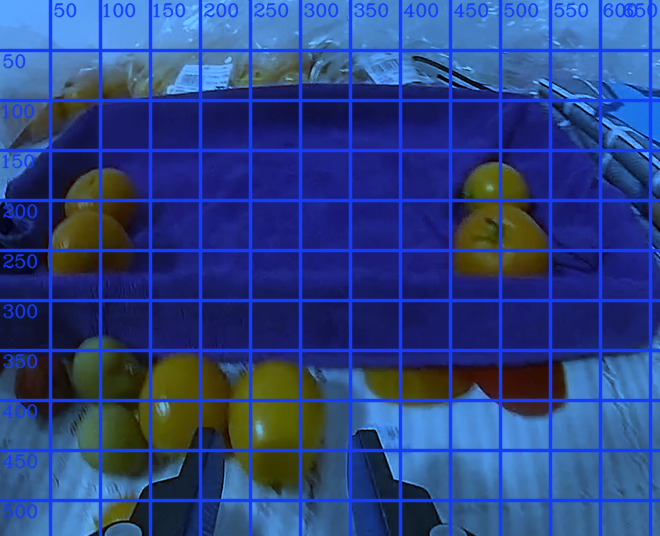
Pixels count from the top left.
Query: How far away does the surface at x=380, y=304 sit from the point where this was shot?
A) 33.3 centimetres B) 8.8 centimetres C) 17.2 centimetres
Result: C) 17.2 centimetres
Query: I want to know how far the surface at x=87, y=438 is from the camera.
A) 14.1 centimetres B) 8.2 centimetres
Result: A) 14.1 centimetres
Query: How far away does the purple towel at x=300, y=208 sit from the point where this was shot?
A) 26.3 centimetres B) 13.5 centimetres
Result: A) 26.3 centimetres
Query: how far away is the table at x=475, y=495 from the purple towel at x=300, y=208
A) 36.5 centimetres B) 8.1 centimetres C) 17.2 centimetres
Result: C) 17.2 centimetres
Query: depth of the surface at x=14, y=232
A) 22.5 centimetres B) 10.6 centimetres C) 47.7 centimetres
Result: A) 22.5 centimetres
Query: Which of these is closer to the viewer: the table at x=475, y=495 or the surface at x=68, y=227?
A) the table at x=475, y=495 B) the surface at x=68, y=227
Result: A) the table at x=475, y=495
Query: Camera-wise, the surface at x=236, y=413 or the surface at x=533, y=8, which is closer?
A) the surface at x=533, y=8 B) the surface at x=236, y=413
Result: B) the surface at x=236, y=413
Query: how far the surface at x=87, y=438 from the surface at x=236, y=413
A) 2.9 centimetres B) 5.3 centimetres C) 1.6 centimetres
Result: B) 5.3 centimetres
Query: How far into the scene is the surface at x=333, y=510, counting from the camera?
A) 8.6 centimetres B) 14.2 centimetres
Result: B) 14.2 centimetres
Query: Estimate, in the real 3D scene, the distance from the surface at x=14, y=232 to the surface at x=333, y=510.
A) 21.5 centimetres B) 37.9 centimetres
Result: A) 21.5 centimetres
